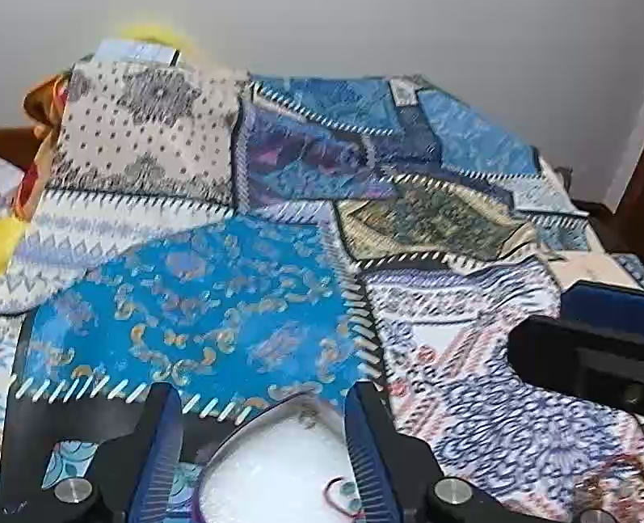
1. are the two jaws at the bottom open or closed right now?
open
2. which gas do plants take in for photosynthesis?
carbon dioxide
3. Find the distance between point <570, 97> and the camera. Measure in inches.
Around 70.1 inches.
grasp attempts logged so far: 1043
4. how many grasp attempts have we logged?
1043 attempts
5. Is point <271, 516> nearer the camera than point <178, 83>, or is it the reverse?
Point <271, 516>.
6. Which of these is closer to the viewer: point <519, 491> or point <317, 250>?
Point <519, 491>.
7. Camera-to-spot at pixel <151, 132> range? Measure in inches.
Around 21.6 inches.
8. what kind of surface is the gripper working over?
It's over a colourful patchwork cloth with lots of different patterns.
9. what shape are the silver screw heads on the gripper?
round
